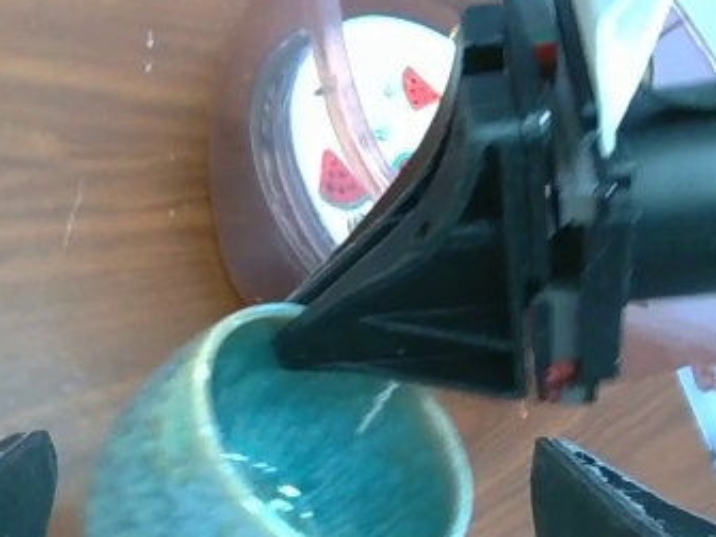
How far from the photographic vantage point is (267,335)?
0.260 meters

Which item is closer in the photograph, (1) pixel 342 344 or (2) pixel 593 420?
(1) pixel 342 344

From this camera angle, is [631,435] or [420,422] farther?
[631,435]

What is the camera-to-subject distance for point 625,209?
7.11 inches

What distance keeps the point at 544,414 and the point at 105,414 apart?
1.096 feet

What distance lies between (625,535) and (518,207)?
0.354ft

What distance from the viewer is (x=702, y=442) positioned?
72.4cm

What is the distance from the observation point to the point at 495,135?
0.189m

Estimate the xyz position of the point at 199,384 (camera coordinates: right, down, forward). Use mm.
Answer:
(-41, 30, 214)

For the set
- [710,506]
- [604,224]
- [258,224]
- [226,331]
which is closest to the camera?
[604,224]

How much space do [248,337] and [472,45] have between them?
107 millimetres

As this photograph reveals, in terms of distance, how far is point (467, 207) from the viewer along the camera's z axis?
208mm

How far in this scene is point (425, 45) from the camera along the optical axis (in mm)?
541

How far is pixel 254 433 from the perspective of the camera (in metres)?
0.273

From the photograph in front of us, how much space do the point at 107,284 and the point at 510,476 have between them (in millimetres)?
296

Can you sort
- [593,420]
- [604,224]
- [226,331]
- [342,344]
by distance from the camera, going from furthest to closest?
1. [593,420]
2. [342,344]
3. [226,331]
4. [604,224]

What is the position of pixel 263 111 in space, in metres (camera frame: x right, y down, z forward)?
(-0.051, -0.083, 0.450)

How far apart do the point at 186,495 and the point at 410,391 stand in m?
0.091

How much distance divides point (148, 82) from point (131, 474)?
0.329 m

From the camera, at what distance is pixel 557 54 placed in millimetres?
197

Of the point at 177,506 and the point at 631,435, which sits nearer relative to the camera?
the point at 177,506

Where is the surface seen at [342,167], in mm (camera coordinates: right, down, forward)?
(-9, -56, 473)

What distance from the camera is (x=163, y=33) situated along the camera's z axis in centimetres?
52.1
